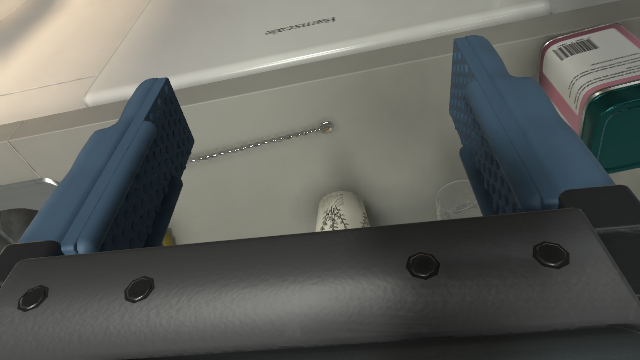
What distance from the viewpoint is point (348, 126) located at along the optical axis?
0.470 meters

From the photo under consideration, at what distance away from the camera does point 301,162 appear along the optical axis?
1.654ft

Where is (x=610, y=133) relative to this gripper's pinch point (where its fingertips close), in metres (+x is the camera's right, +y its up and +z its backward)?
(0.232, 0.007, -0.188)

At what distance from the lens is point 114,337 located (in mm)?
60

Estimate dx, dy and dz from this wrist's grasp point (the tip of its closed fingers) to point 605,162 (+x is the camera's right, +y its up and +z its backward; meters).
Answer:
(0.243, -0.016, -0.209)

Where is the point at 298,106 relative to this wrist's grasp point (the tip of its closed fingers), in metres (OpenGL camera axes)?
(-0.020, 0.047, -0.300)

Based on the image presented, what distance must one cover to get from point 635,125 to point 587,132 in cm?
3.2

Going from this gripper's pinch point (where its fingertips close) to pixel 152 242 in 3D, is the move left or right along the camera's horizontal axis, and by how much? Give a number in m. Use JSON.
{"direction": "left", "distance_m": 0.044}

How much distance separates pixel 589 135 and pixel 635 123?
3.1 cm

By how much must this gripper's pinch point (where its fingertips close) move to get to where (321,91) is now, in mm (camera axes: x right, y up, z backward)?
(4, 61, -288)

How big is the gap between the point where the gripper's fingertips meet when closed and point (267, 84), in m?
0.305

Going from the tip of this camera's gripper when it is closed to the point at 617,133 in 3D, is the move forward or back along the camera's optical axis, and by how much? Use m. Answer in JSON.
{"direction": "forward", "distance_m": 0.188}

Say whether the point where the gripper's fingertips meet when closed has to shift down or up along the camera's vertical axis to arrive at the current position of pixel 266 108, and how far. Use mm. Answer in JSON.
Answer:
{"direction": "up", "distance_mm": 45}

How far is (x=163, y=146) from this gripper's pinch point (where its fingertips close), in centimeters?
5.3

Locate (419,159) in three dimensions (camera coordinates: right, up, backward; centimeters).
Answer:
(11.8, 2.4, -50.5)

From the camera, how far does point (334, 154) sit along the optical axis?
49.7cm

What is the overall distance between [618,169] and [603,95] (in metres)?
0.074

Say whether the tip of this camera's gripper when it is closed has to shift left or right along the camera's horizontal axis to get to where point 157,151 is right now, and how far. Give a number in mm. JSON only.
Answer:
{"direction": "left", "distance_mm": 48}

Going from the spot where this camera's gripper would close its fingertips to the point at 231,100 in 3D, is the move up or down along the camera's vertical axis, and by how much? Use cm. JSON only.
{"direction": "up", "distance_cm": 5.2}

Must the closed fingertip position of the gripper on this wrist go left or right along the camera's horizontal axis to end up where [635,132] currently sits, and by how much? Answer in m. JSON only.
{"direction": "right", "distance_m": 0.252}
